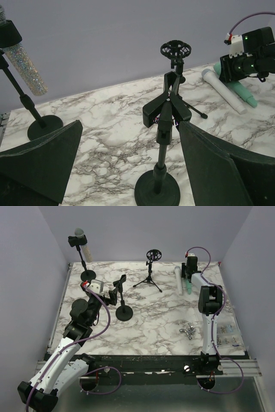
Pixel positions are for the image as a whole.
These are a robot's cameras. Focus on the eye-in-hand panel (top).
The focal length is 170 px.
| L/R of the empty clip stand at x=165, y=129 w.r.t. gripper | right |
